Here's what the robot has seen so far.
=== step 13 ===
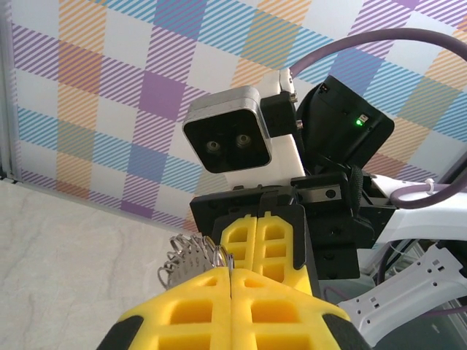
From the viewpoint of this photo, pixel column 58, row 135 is 0.677 m away.
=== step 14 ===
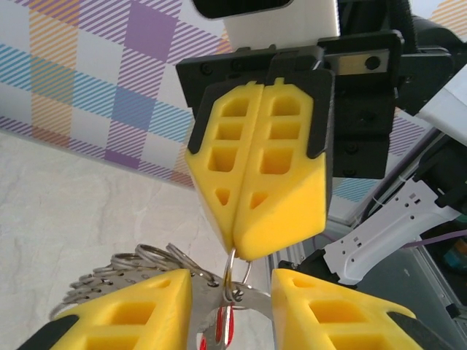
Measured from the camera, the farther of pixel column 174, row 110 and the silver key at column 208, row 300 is pixel column 174, row 110.
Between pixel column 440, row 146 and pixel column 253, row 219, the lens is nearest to pixel column 253, row 219.
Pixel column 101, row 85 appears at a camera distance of 0.623 m.
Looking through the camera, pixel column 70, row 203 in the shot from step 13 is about 0.677 m away.
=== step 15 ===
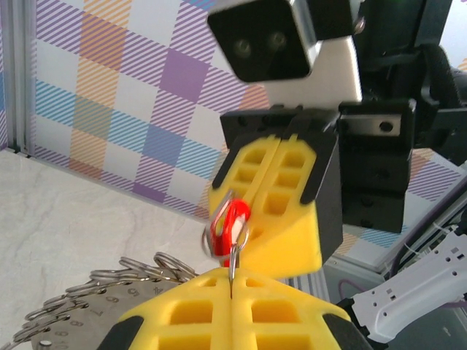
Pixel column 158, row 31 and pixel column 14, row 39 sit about 0.288 m from each other.
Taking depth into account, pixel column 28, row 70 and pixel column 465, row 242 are 0.839 m apart.
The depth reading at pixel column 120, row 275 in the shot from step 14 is 0.114 m.
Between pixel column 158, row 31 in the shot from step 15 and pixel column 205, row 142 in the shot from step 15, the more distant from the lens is pixel column 205, row 142 in the shot from step 15.
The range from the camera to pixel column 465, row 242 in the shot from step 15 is 0.370 m.
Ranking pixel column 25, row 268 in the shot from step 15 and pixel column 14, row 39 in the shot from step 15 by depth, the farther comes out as pixel column 14, row 39 in the shot from step 15.
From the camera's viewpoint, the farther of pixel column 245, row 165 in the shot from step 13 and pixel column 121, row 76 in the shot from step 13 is pixel column 121, row 76 in the shot from step 13.
